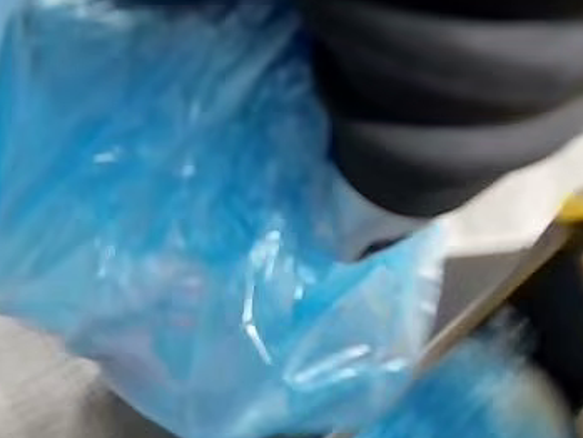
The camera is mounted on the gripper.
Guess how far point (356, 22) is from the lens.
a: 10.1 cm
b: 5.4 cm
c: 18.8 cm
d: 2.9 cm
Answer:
b
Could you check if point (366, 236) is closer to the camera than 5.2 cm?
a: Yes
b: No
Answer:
b
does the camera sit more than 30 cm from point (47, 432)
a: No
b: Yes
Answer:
b
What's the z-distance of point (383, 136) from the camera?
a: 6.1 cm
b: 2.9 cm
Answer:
a
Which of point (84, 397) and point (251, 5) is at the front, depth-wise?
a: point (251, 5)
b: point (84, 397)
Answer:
a
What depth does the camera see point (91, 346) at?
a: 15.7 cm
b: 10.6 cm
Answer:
b
